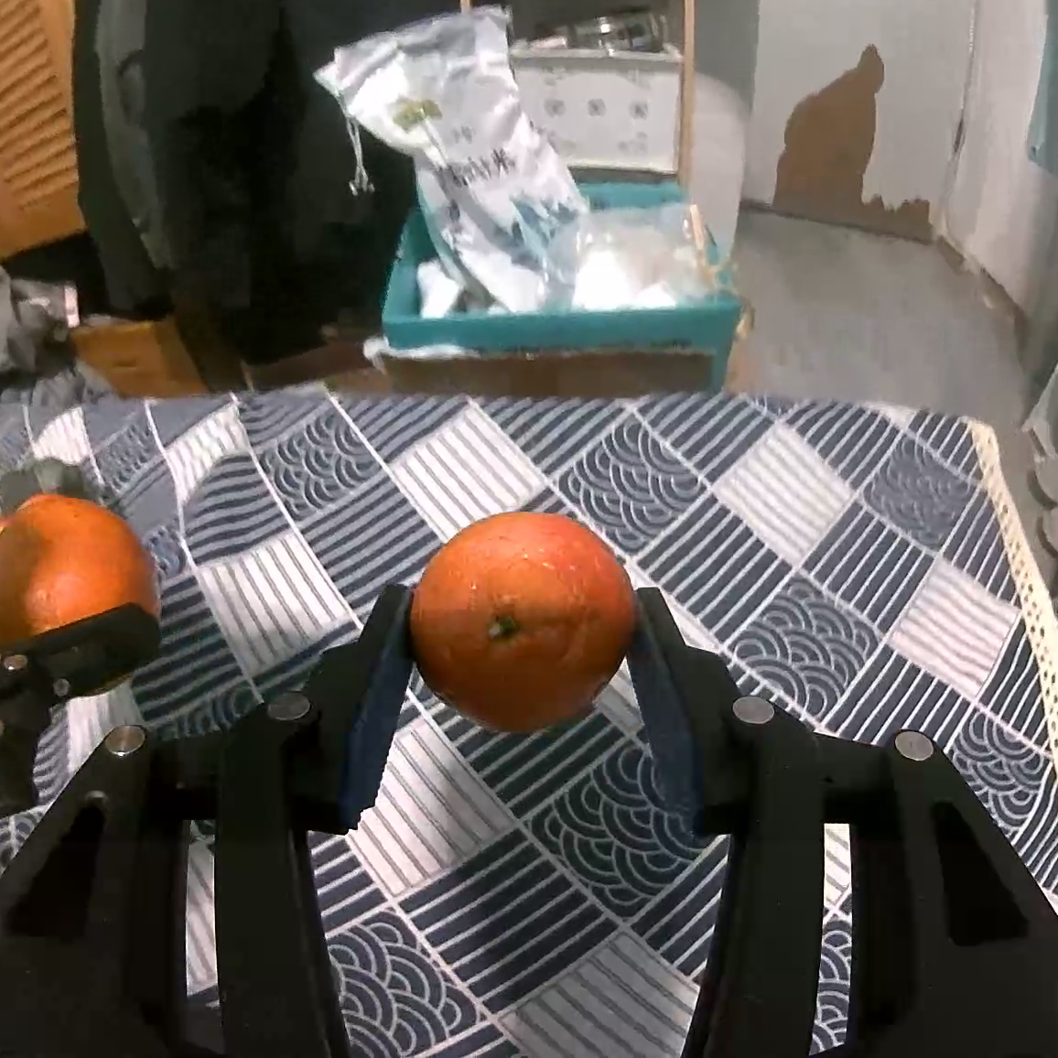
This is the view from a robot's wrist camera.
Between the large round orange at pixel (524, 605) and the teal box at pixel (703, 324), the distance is 0.48 metres.
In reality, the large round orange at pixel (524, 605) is 0.04 metres wide.
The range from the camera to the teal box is 0.51 metres.
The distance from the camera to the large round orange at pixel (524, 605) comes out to 0.10 metres.
